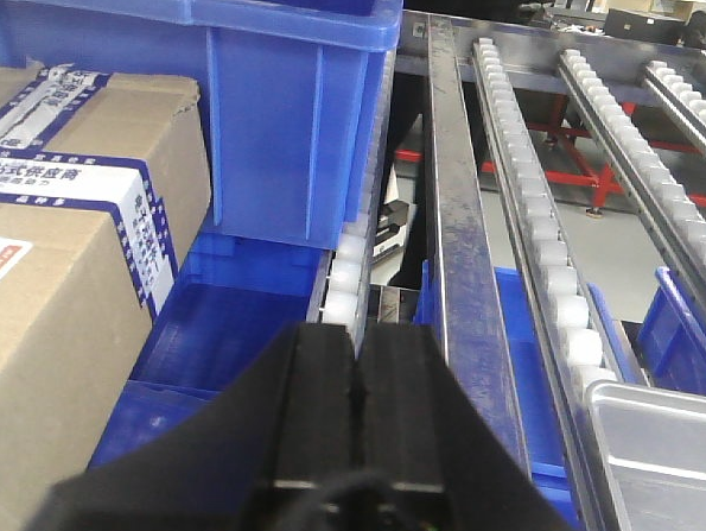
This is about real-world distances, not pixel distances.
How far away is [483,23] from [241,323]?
2.054 feet

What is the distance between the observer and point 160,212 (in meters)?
0.324

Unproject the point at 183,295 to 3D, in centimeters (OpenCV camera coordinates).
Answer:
(-28.2, 4.9, 97.4)

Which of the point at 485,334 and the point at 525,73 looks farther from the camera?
the point at 525,73

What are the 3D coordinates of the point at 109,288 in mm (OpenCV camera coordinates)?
(-112, 10, 269)

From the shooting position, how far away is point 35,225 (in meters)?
0.249

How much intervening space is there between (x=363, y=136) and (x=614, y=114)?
0.538 meters

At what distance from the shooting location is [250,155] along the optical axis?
379mm

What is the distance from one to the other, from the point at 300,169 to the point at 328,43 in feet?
0.288

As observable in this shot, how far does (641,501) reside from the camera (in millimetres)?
291

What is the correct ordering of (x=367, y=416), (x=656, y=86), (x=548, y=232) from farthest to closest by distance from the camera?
(x=656, y=86)
(x=548, y=232)
(x=367, y=416)

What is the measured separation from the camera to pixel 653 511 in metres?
0.287

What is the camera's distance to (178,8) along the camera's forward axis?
31.3 centimetres

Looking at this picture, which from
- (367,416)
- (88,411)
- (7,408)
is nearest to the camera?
(367,416)

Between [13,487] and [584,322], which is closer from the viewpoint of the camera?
[13,487]

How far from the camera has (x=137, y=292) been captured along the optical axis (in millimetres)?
304

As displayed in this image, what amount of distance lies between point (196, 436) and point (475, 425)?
0.040m

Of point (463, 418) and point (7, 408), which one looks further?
point (7, 408)

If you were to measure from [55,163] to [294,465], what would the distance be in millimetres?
261

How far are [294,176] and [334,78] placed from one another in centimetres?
7.5

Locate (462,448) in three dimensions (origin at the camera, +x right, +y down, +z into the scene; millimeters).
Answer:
(15, 25, 82)

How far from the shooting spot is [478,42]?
923 millimetres

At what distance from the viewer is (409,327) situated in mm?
114
